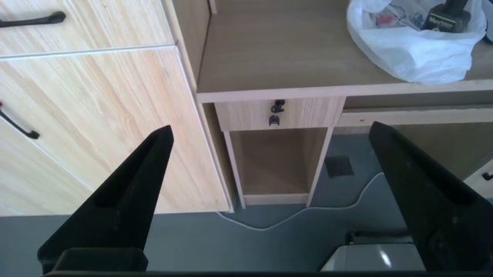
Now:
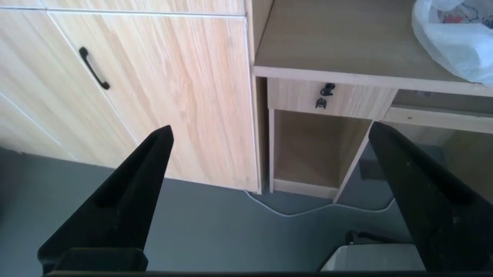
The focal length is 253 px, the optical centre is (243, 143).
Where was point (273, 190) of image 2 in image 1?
[245, 206]
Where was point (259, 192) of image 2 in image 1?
[231, 211]
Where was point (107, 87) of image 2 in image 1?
[36, 136]
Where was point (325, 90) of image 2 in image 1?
[275, 107]
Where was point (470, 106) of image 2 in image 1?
[414, 101]
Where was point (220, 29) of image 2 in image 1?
[151, 61]
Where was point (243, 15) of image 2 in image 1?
[173, 43]
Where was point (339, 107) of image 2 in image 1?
[293, 120]
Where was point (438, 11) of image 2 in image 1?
[370, 14]
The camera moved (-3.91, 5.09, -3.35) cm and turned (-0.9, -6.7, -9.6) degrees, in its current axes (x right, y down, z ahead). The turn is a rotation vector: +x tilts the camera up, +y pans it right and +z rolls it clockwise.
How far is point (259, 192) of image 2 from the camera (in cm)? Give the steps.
Match in image 1: (231, 211)
Lens distortion: small
Without the rotation = (231, 211) rotated by (0.9, 6.7, 9.6) degrees = (250, 206)
Shift in y = 206 - 192 = 14 px
Pixels from centre = 206 - 143 = 63 px
Depth = (focal length * move down - pixels from centre * move ahead) / shift = (253 * 5.09 - 63 * (-3.35)) / 14 = (1287.77 - (-211.05)) / 14 = 1498.82 / 14 = 107.1 cm
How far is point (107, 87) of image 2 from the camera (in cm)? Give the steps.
Match in image 1: (36, 136)
Lens distortion: small
Without the rotation = (36, 136) rotated by (0.9, 6.7, 9.6) degrees = (85, 103)
Shift in x = 85 - 107 = -22 px
Pixels from centre = 85 - 243 = -158 px
Depth = (focal length * move right - pixels from centre * move ahead) / shift = (253 * (-3.91) - (-158) * (-3.35)) / (-22) = (-989.23 - 529.3) / (-22) = -1518.53 / (-22) = 69.0 cm
